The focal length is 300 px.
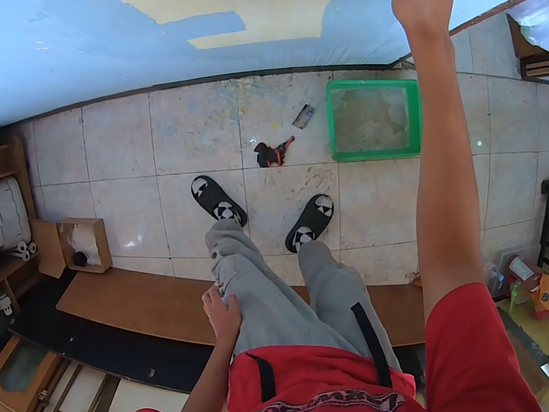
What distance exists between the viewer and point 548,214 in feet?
4.223

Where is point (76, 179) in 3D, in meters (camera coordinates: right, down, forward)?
(-1.070, -0.118, 1.351)

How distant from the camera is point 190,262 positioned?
1.418 meters

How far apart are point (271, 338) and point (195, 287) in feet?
3.194

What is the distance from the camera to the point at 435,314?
0.839ft

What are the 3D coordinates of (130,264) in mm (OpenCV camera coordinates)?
(-774, 327, 1459)

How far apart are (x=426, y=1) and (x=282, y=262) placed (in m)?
1.306

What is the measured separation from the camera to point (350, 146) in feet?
3.919

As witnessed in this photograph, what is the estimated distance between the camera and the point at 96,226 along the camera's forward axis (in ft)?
4.430

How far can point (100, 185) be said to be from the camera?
1.347 m

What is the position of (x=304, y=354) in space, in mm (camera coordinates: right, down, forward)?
(51, 265, 484)

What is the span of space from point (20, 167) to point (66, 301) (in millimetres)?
866

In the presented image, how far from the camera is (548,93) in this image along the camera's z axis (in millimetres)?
1110

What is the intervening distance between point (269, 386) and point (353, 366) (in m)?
0.151

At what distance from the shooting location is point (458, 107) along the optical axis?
244 millimetres

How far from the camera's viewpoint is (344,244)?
136.3 cm
